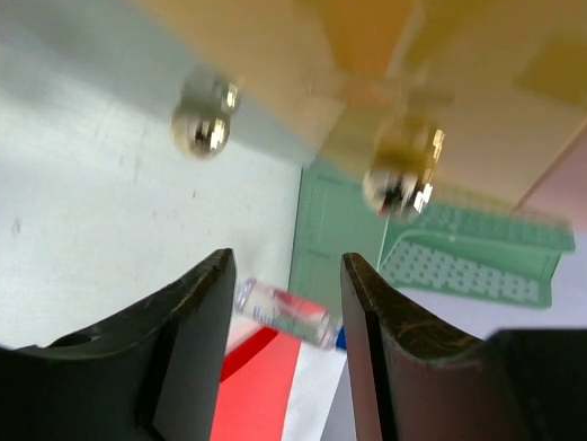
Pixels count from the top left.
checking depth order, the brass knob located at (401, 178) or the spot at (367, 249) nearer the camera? the brass knob located at (401, 178)
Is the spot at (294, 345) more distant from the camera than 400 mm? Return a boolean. true
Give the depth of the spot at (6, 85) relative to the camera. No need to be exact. 155 mm
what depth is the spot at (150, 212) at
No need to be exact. 243 mm
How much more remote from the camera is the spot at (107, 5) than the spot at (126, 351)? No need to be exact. 113 mm
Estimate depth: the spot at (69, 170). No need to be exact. 189 mm
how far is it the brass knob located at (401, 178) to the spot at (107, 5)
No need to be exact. 142 mm
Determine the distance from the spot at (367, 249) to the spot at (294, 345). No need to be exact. 196 mm
